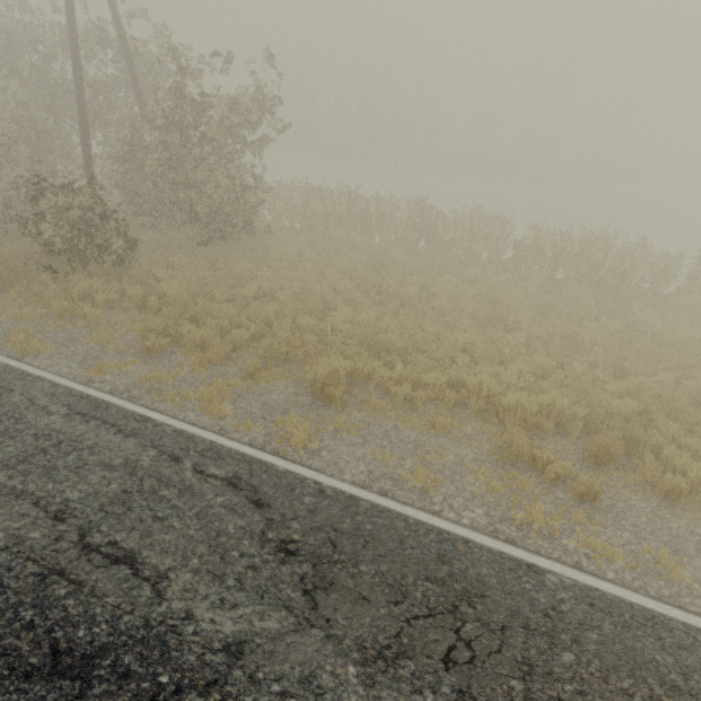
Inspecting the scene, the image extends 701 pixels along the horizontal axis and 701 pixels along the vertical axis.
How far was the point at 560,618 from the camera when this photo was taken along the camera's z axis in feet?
16.4

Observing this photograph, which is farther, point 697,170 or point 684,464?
point 697,170

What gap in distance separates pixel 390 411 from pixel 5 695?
6.41 meters

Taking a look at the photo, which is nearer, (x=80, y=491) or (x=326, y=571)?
(x=326, y=571)

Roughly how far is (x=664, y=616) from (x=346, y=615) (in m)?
3.45

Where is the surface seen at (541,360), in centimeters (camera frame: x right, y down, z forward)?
(409, 27, 1083)

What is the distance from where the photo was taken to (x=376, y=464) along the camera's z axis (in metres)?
7.48

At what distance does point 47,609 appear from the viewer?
457 centimetres

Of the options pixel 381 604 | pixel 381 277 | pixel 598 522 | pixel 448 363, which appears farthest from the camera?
pixel 381 277

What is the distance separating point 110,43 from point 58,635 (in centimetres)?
2162

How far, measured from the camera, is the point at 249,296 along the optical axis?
1344 centimetres

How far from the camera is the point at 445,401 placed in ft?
29.8

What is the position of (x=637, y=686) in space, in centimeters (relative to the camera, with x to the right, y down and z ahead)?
(266, 312, 437)

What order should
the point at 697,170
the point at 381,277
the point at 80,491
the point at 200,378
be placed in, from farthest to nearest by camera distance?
the point at 697,170, the point at 381,277, the point at 200,378, the point at 80,491

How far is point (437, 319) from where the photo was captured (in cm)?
1263

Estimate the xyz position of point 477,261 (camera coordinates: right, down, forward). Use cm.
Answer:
(431, -292, 1762)

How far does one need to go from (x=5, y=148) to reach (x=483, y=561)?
1931 centimetres

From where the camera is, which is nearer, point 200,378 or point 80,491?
point 80,491

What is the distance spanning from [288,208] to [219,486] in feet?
58.5

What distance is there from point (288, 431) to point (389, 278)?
830 cm

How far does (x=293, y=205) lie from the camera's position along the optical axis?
22471 millimetres
